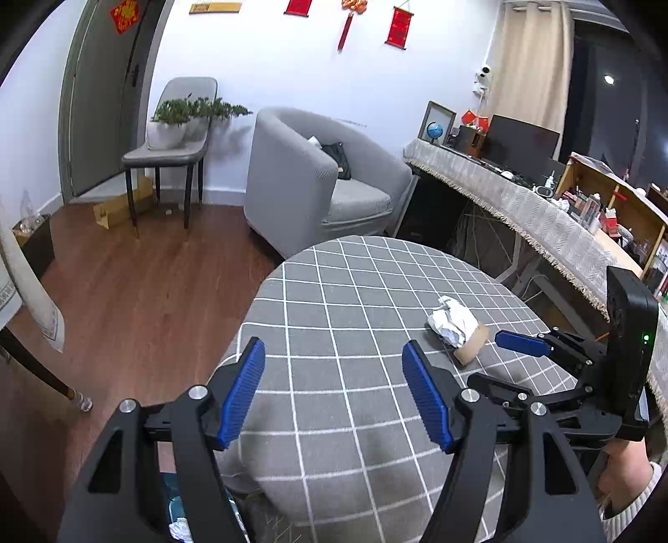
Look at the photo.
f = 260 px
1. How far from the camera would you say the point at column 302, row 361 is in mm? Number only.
197
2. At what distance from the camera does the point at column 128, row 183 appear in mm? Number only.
887
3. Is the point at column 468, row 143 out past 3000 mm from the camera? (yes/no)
no
